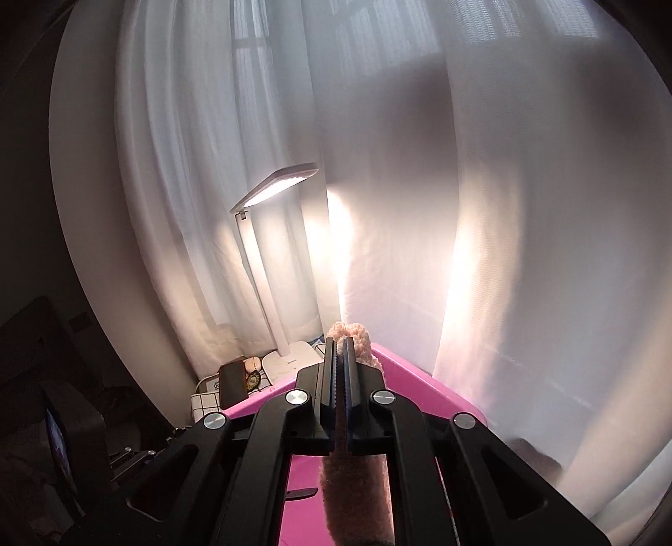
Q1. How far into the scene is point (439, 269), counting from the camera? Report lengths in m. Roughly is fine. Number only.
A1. 0.34

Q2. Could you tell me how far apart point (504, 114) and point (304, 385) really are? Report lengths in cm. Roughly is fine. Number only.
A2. 22

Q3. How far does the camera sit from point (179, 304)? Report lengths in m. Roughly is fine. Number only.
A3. 0.50

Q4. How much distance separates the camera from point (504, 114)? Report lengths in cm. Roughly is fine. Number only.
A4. 13

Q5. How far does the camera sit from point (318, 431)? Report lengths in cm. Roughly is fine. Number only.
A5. 7

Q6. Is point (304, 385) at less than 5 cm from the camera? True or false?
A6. false

